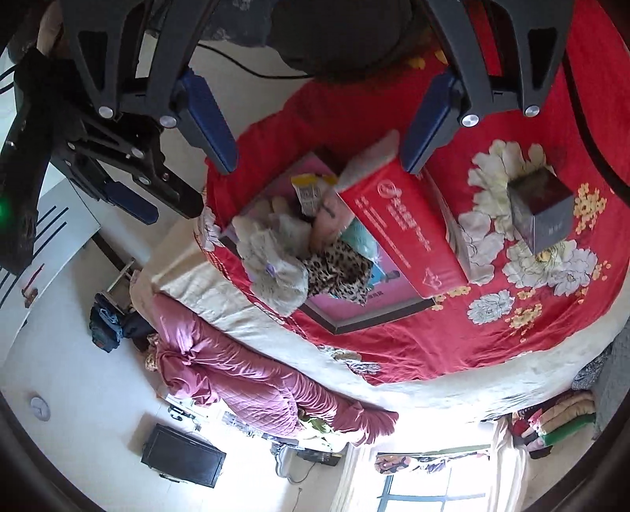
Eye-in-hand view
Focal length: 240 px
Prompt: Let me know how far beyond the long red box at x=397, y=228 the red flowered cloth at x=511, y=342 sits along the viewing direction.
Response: 0.181 m.

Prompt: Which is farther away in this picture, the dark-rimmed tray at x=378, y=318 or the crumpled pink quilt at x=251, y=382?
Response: The crumpled pink quilt.

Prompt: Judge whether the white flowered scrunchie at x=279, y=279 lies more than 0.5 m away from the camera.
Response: No.

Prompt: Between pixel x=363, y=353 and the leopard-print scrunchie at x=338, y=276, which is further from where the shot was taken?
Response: Pixel x=363, y=353.

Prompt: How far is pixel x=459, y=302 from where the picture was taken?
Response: 0.377 m.

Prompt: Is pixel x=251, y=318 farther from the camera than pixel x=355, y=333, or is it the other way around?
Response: Pixel x=251, y=318.

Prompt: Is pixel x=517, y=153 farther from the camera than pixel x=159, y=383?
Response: No.

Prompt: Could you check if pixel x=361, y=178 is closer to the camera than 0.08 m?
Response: No.

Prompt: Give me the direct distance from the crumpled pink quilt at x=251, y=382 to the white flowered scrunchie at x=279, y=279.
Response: 0.712 m.

